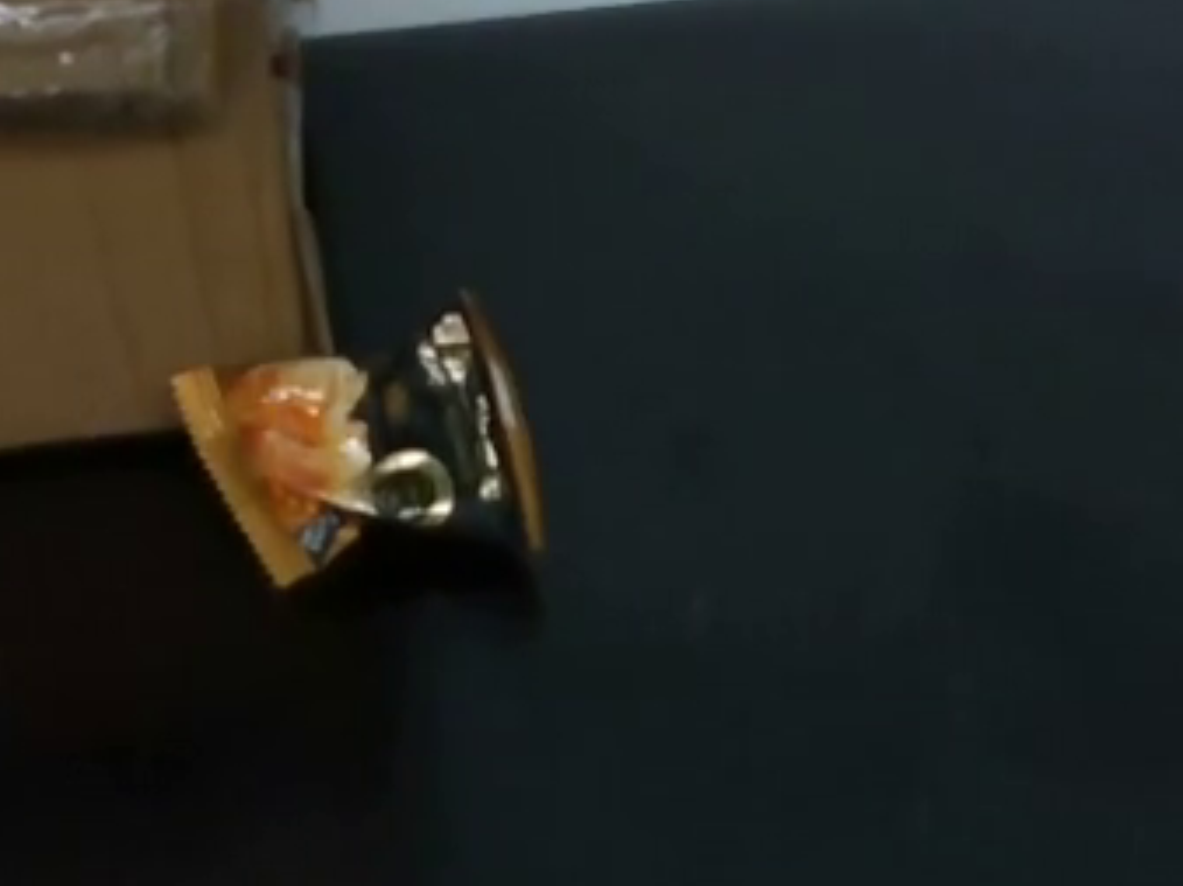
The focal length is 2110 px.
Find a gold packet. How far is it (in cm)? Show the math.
Location: (327, 450)
Edge pixels: (225, 500), (522, 418)
Size in pixels = √((522 − 225)² + (500 − 418)²) = 308 px
Real size ≈ 7.0 cm
Distance from the camera = focal length × real size ÷ size in pixels = 2110 × 7.0 ÷ 308 = 48.0 cm
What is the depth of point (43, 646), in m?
0.450
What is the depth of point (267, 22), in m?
0.428
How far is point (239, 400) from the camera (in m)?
0.475
